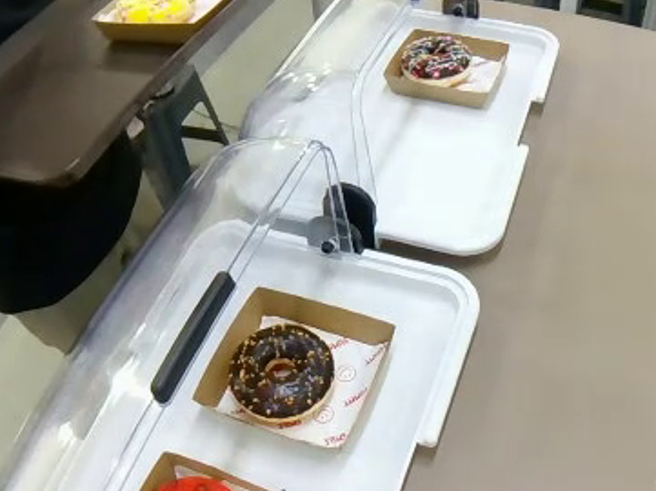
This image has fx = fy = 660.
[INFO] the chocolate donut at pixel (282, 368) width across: 90 mm
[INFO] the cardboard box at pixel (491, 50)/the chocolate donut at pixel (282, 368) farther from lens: the cardboard box
